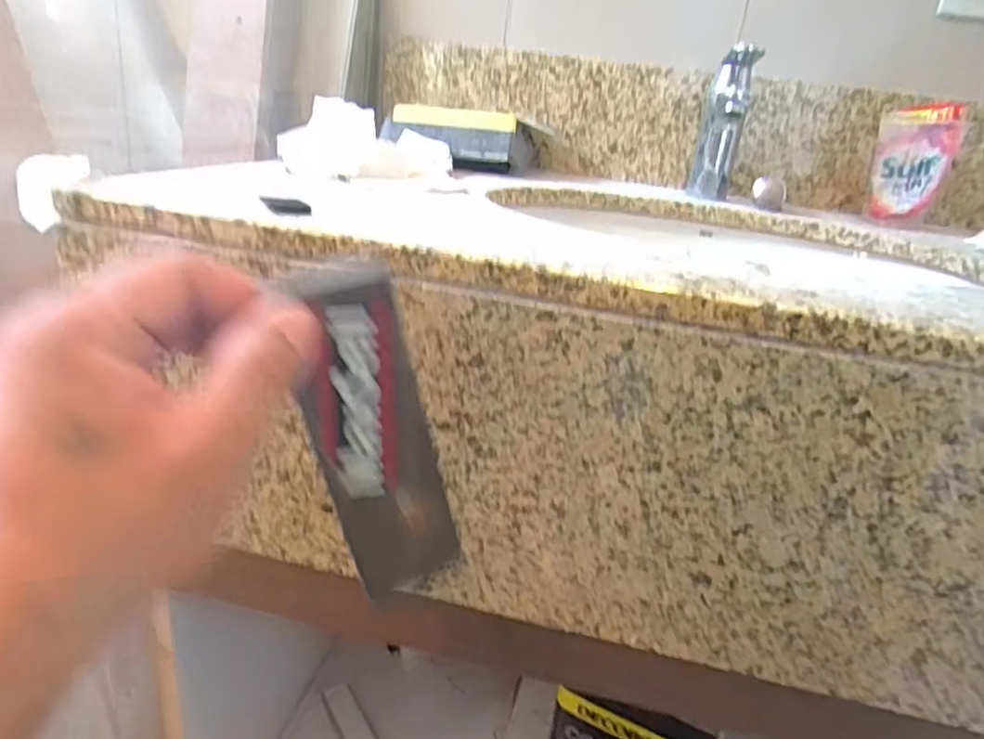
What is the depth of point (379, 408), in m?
0.23
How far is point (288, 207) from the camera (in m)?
0.42
